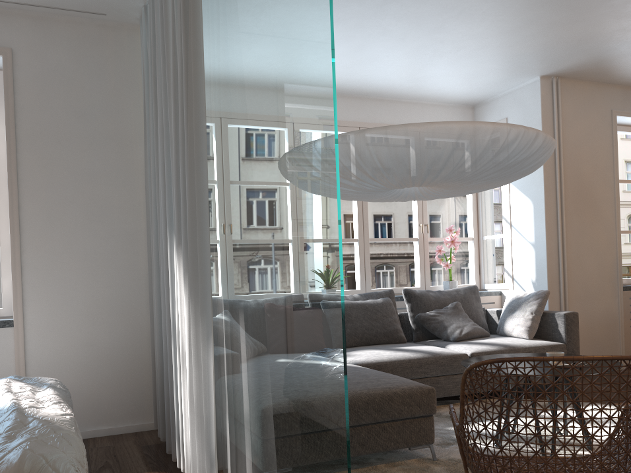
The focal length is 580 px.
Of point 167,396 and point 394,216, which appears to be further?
point 394,216

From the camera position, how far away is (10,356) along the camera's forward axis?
3.63 m

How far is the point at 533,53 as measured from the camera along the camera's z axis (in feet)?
16.3

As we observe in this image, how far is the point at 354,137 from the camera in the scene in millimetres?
2648

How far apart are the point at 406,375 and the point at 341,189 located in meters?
1.65

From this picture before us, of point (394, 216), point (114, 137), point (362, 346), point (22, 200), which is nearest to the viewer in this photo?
point (22, 200)

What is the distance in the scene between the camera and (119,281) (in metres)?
3.93

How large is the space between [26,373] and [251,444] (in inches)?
87.5

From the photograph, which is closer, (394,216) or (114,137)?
(114,137)

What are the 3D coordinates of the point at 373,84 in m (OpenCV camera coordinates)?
(0.54, -1.40, 5.57)

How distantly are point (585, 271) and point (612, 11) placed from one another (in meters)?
2.37

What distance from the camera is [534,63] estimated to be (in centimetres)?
521

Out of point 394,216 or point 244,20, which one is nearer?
point 244,20

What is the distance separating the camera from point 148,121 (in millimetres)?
3786

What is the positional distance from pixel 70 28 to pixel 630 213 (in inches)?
1971

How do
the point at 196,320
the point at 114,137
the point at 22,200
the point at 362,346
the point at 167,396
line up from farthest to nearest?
1. the point at 362,346
2. the point at 114,137
3. the point at 22,200
4. the point at 167,396
5. the point at 196,320

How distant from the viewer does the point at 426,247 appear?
6033mm

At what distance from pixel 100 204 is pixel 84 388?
48.3 inches

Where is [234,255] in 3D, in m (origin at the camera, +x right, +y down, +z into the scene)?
(-0.32, 0.08, 2.31)

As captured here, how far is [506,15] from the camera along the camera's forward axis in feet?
13.9

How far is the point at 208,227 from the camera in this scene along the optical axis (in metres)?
2.41

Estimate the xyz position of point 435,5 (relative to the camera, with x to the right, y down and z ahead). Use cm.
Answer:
(80, -153, 404)

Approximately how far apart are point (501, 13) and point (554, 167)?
1846 mm
